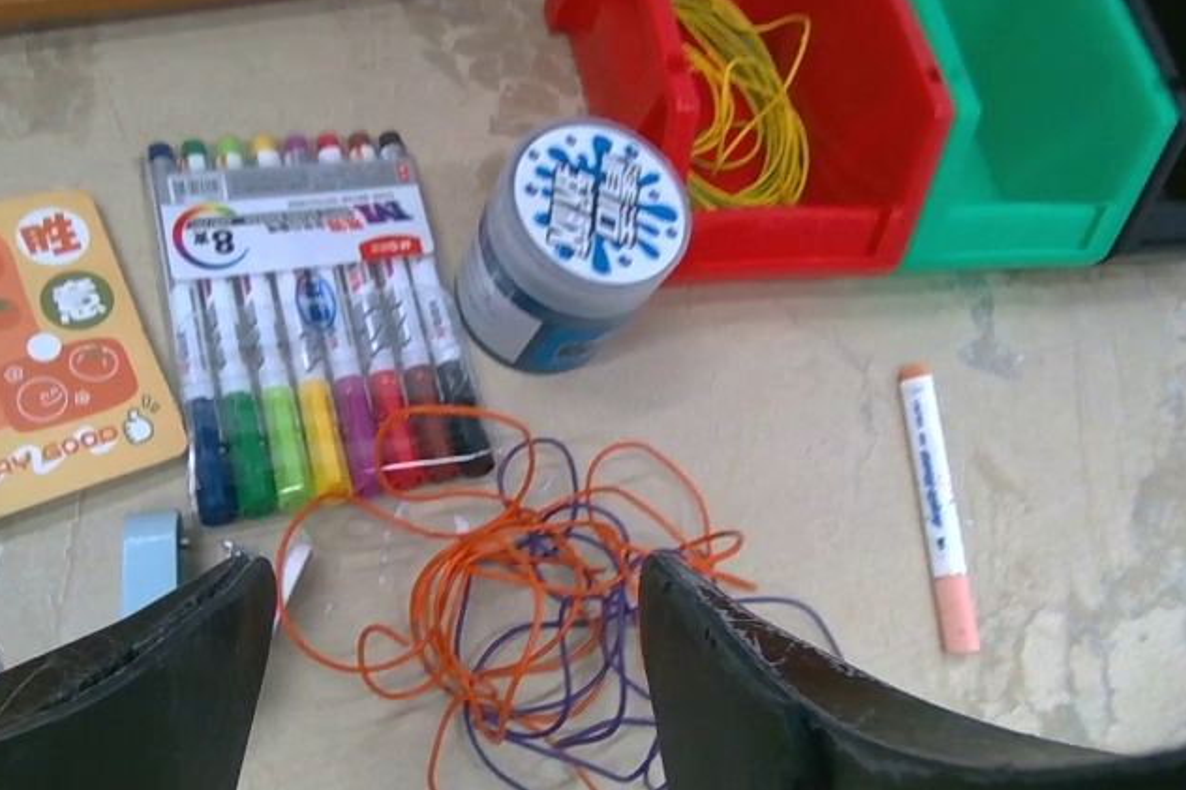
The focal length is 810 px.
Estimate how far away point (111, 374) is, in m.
0.259
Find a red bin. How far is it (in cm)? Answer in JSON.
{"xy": [873, 100], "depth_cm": 32.8}
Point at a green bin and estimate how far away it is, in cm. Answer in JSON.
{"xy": [1066, 115], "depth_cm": 37.3}
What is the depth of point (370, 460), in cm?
27.0
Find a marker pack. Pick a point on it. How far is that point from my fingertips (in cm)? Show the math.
Where the fingertips would meet: pixel (453, 574), depth ≈ 14.8 cm
Marker pack: pixel (316, 334), depth ≈ 27.9 cm
Forward = object depth - fingertip depth = 27.9 - 14.8 = 13.1 cm
Right of the fingertips ≈ -5.5 cm
Down from the fingertips ≈ -6.0 cm
Distance = sqrt(forward^2 + right^2 + down^2) = sqrt(13.1^2 + (-5.5)^2 + (-6.0)^2) = 15.4 cm
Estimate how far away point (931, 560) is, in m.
0.330
